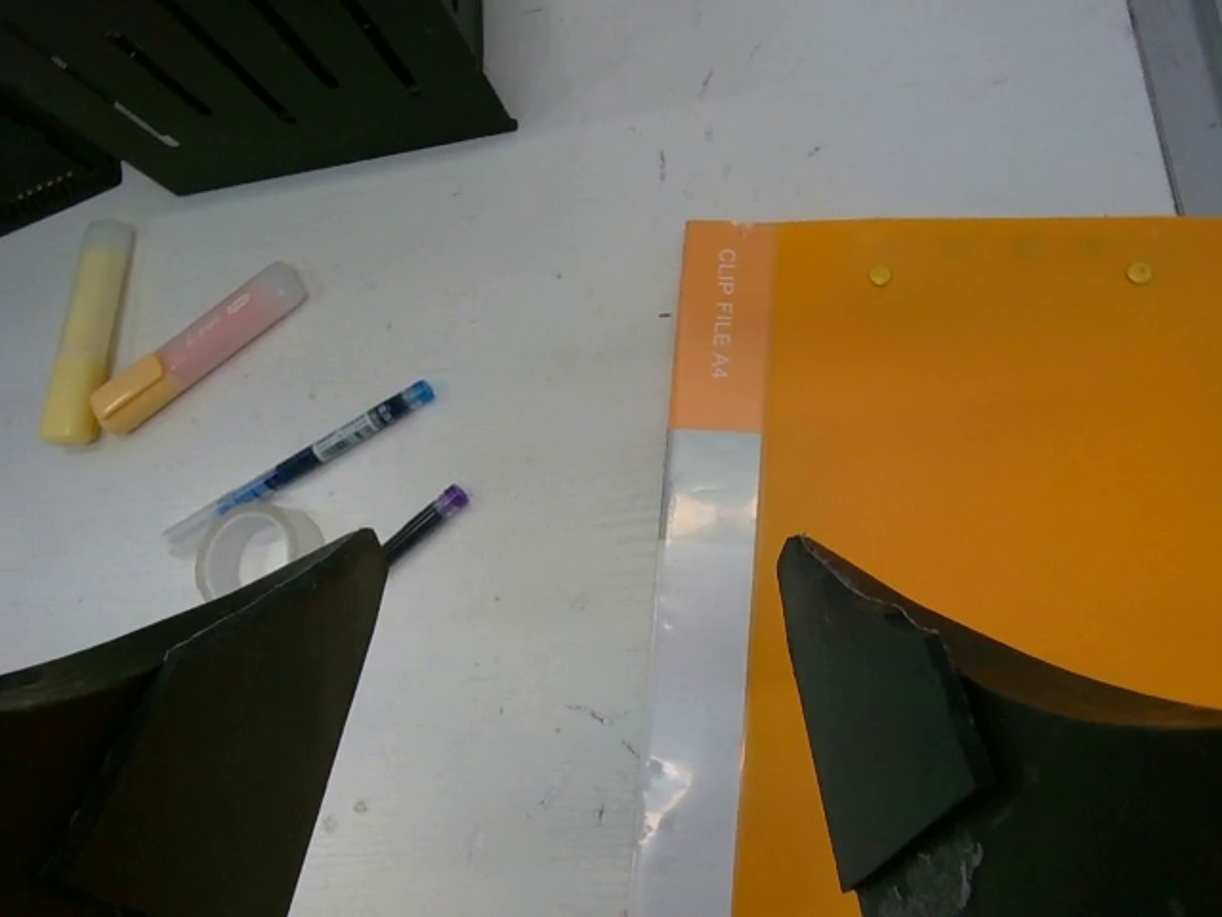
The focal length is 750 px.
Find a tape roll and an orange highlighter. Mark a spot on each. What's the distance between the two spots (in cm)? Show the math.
Tape roll: at (218, 562), depth ≈ 32.6 cm
Orange highlighter: at (163, 373), depth ≈ 34.7 cm
Difference in the image plane ≈ 9.4 cm
Depth difference = 34.7 − 32.6 = 2.1 cm
Total distance = √(difference in the image plane² + depth difference²) = √(9.4² + 2.1²) = 9.6 cm
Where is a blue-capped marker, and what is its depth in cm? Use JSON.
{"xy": [340, 440], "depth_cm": 32.6}
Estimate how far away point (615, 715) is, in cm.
28.4
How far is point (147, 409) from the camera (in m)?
0.35
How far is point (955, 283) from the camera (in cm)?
27.4
